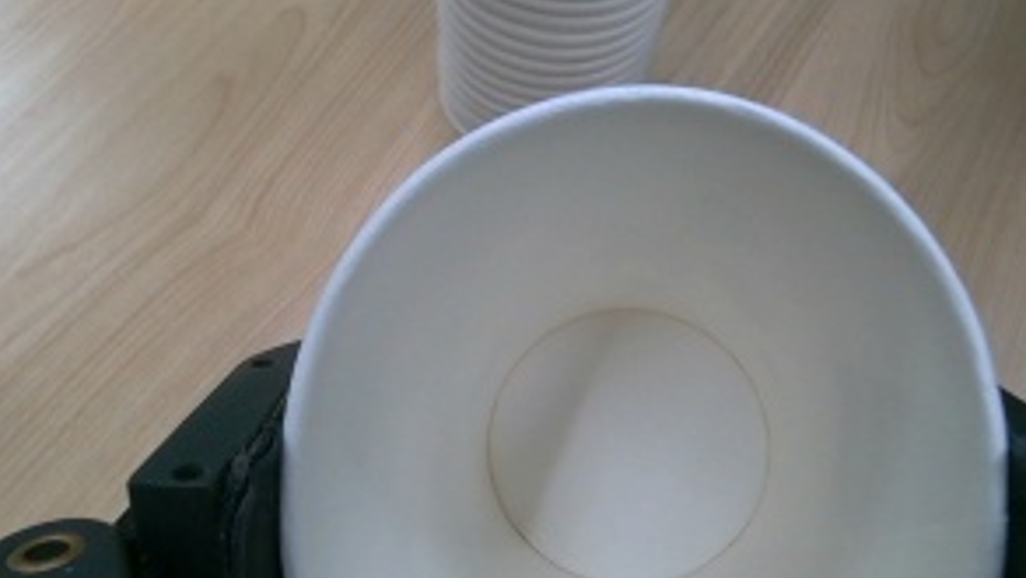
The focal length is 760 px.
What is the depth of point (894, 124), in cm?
28.3
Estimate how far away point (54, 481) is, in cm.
20.8
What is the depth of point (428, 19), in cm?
28.9
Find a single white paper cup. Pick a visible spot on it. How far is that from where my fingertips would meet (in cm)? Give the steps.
Where the fingertips would meet: at (582, 392), depth ≈ 11.2 cm
Single white paper cup: at (632, 467), depth ≈ 12.5 cm
Forward = object depth − fingertip depth = 12.5 − 11.2 = 1.3 cm
Right of the fingertips ≈ 0.9 cm
Down from the fingertips ≈ 1.3 cm
Distance = √(forward² + right² + down²) = √(1.3² + 0.9² + 1.3²) = 2.0 cm
